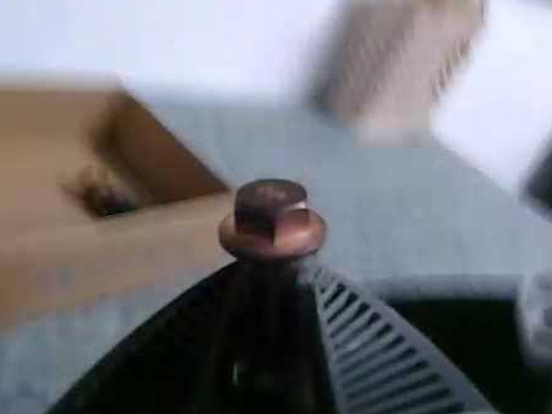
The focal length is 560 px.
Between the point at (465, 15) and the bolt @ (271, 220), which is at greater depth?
The point at (465, 15)

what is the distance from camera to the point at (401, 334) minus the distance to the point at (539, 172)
-99.9cm

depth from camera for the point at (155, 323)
10.9cm

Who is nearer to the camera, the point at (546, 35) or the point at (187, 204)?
The point at (187, 204)

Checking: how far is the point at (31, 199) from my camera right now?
32.1cm

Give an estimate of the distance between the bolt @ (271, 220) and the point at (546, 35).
82.1cm

